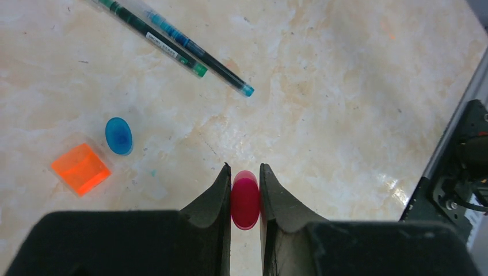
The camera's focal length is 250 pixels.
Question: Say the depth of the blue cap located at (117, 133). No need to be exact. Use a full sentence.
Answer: Relative to the camera, the blue cap located at (117, 133) sits at a depth of 7 in.

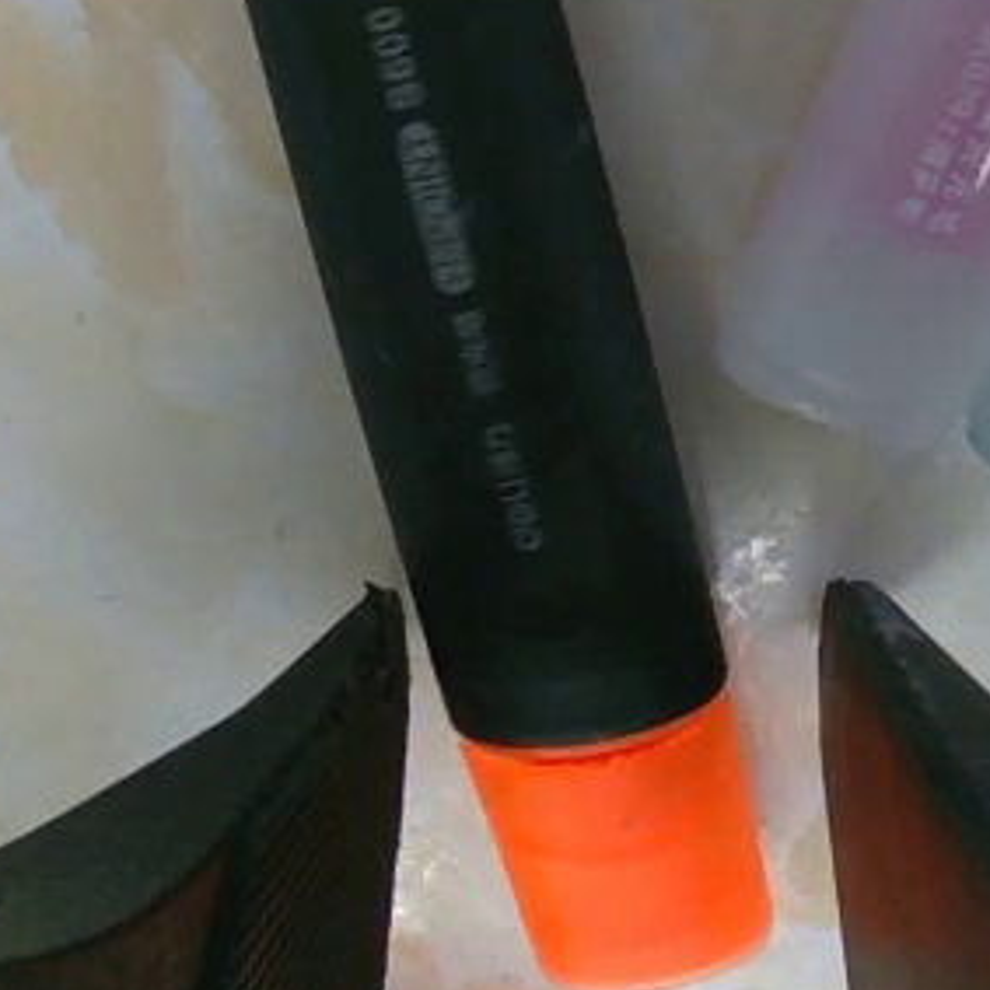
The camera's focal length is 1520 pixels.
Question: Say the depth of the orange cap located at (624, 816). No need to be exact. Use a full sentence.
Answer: Relative to the camera, the orange cap located at (624, 816) sits at a depth of 6 in.

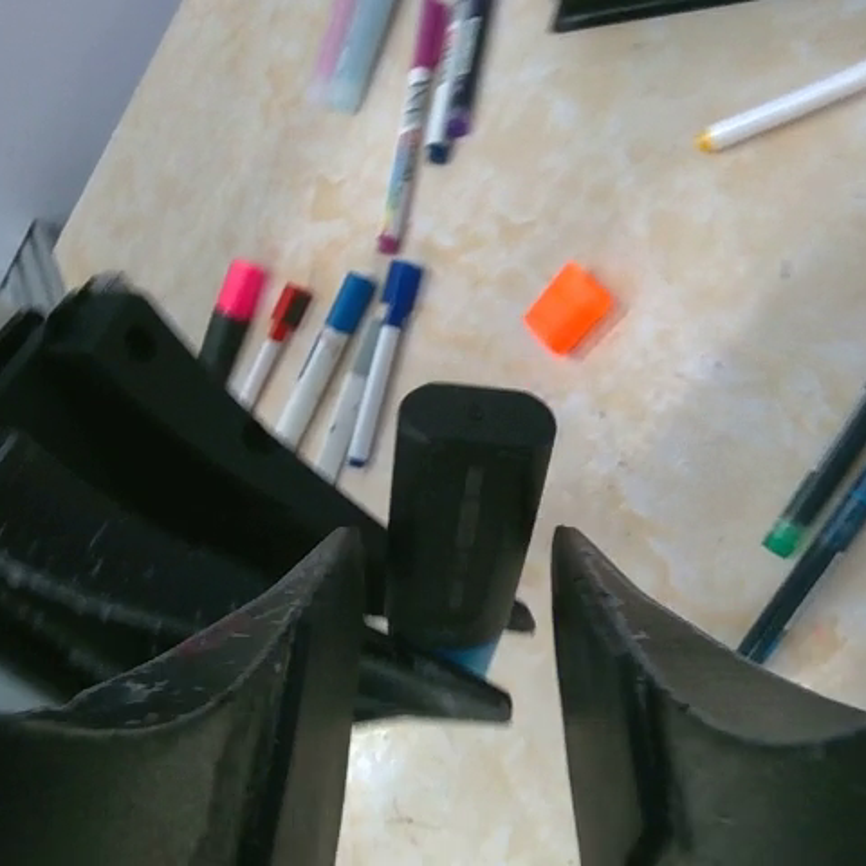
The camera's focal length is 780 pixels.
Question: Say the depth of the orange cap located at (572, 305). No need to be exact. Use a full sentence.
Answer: Relative to the camera, the orange cap located at (572, 305) sits at a depth of 12 in.

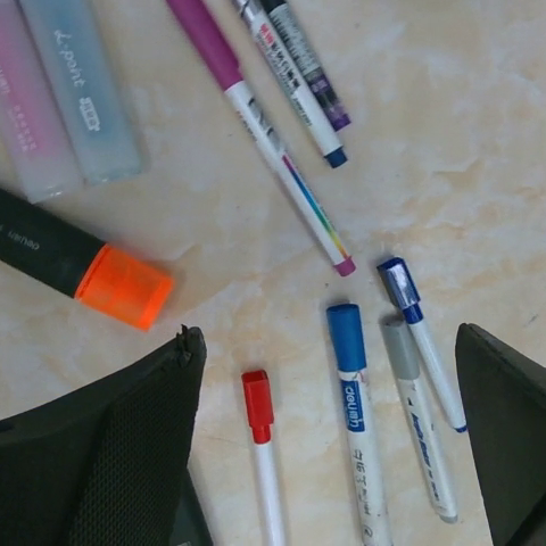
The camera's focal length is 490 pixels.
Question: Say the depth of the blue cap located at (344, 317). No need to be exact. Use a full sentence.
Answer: Relative to the camera, the blue cap located at (344, 317) sits at a depth of 9 in.

